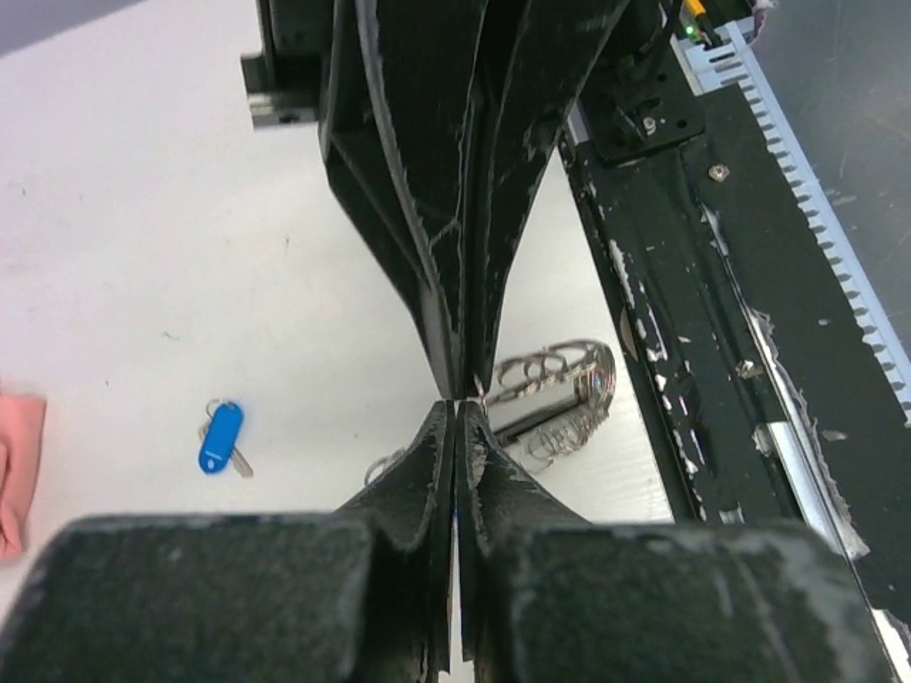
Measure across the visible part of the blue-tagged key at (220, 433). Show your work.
Physical size ≈ 4.4 cm
Endpoints: (216, 471), (225, 403)
Size in the image = √((225 − 216)² + (471 − 403)²) = 69 px
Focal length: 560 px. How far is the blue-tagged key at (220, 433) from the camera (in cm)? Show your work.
Distance = focal length × physical size ÷ size in the image = 560 × 4.4 ÷ 69 = 35.7 cm
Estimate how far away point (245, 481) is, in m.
0.359
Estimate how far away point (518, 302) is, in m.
0.354
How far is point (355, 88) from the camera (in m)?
0.123
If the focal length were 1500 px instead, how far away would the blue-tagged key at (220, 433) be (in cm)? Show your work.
Distance = focal length × physical size ÷ size in the image = 1500 × 4.4 ÷ 69 = 95.7 cm
